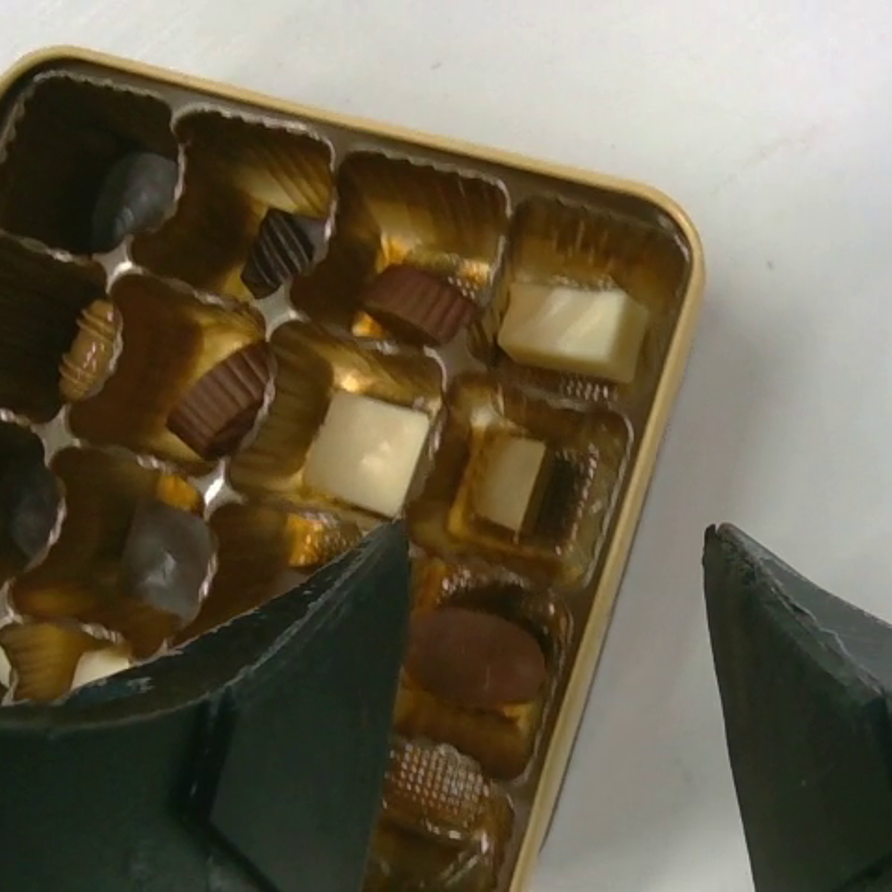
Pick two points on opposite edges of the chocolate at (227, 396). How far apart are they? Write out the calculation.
True size ~ 1.8 cm
Edges: (200, 376), (256, 417)
Size in the image = sqrt((256 - 200)**2 + (417 - 376)**2) = 69 px
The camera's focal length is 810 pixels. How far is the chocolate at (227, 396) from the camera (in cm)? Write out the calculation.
Distance from the camera = focal length * true size / size in the image = 810 * 1.8 / 69 = 21.1 cm
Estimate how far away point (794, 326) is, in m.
0.224
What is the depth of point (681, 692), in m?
0.217
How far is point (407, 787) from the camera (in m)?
0.196
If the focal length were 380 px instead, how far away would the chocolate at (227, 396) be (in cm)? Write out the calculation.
Distance from the camera = focal length * true size / size in the image = 380 * 1.8 / 69 = 9.9 cm
